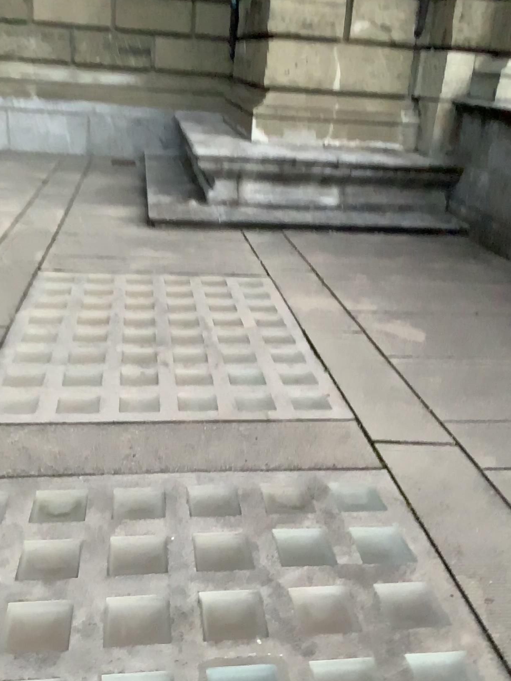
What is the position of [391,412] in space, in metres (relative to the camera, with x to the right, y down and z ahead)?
(0.65, 0.34, 3.15)

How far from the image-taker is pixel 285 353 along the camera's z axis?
12.2 ft

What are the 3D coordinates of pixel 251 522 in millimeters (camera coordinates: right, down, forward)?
(-15, 636, 2311)

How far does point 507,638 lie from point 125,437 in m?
1.58

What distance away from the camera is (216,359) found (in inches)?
141

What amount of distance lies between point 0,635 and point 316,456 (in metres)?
1.38

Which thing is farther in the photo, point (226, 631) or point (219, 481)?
point (219, 481)

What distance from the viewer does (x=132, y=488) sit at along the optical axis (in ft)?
7.97

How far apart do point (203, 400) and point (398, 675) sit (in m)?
1.63

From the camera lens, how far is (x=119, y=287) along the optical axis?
4.52 metres

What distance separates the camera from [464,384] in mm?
3528

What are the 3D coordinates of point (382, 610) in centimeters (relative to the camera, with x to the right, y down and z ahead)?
(38, 80, 197)

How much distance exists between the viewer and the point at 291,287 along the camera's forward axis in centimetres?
480

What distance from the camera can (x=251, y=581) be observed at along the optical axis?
6.71 ft

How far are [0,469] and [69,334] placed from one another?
138cm

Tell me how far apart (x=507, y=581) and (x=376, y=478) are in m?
0.64

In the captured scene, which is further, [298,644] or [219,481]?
[219,481]

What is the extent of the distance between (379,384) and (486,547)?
4.16ft

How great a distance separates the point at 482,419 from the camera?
3.16 m

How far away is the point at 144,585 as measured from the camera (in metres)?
1.99
